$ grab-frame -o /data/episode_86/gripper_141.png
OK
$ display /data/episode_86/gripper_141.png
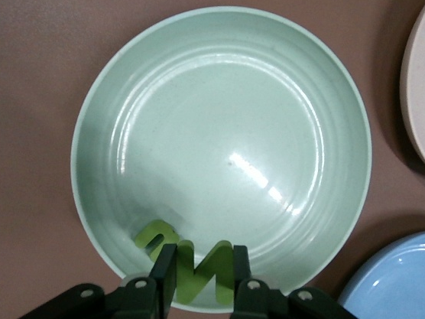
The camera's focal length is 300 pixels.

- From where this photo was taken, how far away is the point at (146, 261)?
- 0.198m
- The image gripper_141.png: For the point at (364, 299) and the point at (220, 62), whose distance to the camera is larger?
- the point at (364, 299)
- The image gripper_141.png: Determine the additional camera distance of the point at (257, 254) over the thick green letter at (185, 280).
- 0.072m
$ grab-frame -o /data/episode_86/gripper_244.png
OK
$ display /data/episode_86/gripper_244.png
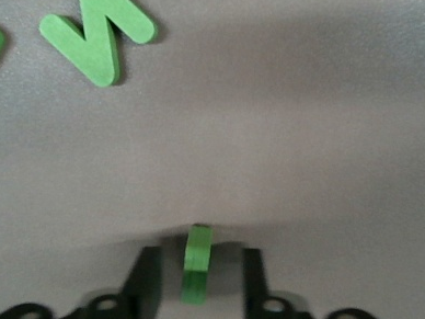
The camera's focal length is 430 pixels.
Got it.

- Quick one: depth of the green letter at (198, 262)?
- 0.150m
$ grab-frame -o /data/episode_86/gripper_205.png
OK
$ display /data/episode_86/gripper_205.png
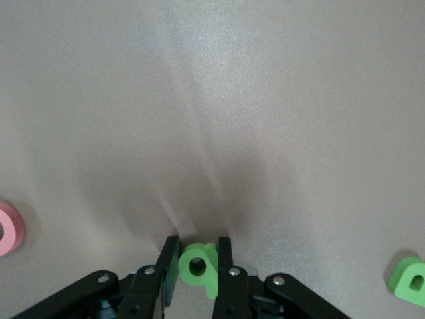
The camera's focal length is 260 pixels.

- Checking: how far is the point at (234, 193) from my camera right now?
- 0.154m
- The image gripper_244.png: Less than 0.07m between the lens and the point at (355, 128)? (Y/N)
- N
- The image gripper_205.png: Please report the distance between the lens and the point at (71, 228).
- 0.159m
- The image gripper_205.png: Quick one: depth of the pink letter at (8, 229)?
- 0.152m
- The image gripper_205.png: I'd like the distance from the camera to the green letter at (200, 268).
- 0.159m
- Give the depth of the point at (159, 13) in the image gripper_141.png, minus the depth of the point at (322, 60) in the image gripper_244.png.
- 0.048m
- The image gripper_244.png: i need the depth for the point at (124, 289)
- 0.136m
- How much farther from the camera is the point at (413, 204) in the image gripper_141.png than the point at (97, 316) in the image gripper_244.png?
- 0.130m
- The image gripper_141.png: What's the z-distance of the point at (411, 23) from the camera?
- 0.228m
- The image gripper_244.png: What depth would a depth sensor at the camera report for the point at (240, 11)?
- 0.144m
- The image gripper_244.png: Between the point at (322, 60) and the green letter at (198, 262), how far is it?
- 0.083m
